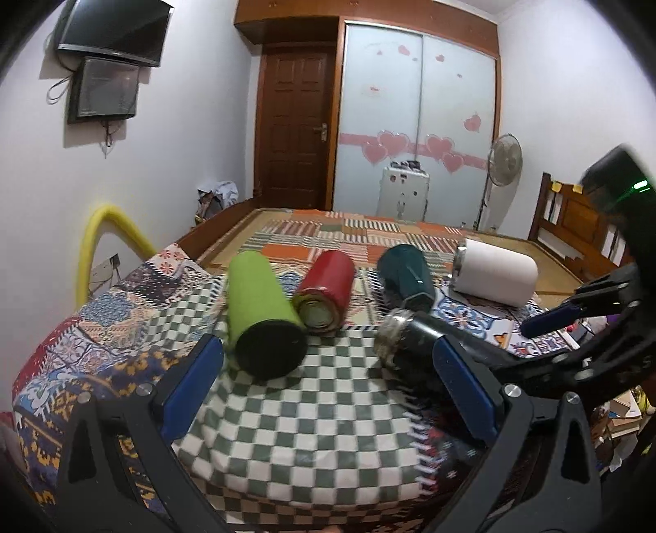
Q1. The surface at (395, 392) or the surface at (281, 197): which one is nearer the camera?
A1. The surface at (395, 392).

Q2. Measure the straight-line distance from the surface at (395, 392) to the surface at (281, 197). Give it in millimetres.
A2. 2887 mm.

Q3. I want to know how far the surface at (312, 469) is from the camera. Give it in millimetres.
A3. 128 mm.

Q4. How far is the surface at (197, 87) from me, looking through this camera (millimetres)?
A4. 1356 mm.

Q5. what depth is the surface at (336, 455) at
Give it in millimetres.
A5. 139 mm.

Q6. Is distance camera to the surface at (130, 216) smaller than 2000 mm? True or false?
A6. True.

Q7. Depth reading at the surface at (406, 430) (millimetres)?
A7. 159 mm.

Q8. Q: distance between the surface at (336, 455) and the surface at (406, 430) (millimetres)?
A8. 59 mm.

